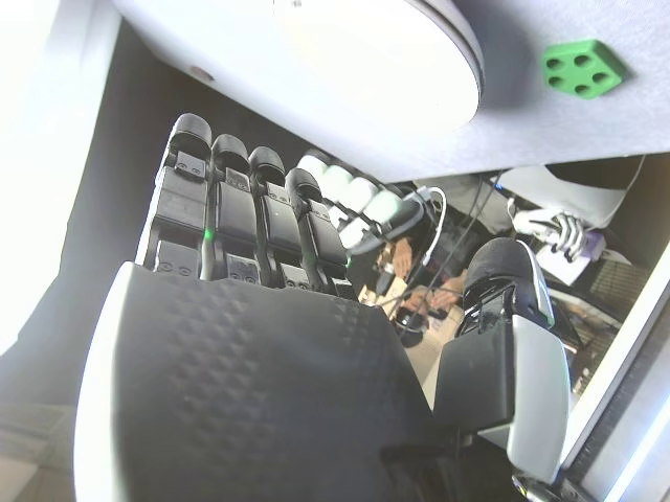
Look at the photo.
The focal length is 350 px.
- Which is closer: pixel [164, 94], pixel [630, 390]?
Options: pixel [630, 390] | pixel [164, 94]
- pixel [630, 390]
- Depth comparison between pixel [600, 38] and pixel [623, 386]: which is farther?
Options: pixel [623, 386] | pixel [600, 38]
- pixel [623, 386]
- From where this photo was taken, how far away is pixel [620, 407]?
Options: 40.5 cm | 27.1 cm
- 40.5 cm
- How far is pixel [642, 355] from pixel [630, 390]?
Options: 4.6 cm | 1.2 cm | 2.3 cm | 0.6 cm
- 4.6 cm
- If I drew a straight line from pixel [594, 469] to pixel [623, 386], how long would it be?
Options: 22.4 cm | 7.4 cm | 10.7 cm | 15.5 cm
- 10.7 cm
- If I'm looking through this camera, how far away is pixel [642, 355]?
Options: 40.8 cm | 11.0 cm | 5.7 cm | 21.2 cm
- 40.8 cm
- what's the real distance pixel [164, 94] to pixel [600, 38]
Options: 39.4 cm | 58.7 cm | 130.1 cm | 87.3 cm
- 87.3 cm
